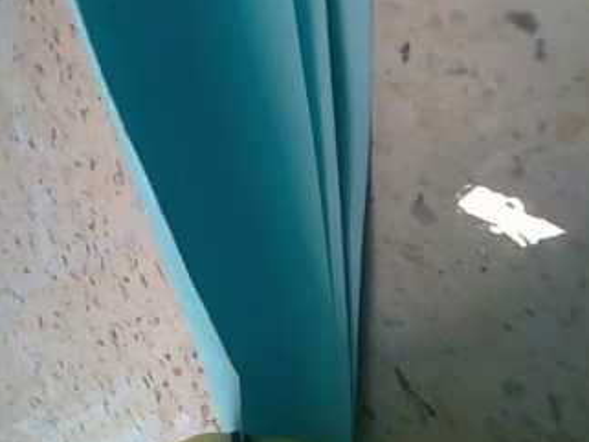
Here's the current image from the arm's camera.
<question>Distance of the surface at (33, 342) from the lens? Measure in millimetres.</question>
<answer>Roughly 193 millimetres</answer>
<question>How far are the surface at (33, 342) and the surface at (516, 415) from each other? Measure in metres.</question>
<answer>Roughly 0.153 metres</answer>
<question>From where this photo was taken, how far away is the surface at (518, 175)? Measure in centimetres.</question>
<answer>Roughly 6.5 centimetres</answer>
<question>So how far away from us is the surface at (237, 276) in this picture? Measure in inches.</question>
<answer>Roughly 3.6 inches</answer>
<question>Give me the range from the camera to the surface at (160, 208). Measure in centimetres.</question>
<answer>Roughly 9.2 centimetres</answer>
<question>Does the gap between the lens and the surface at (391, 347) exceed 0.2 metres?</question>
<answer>No</answer>
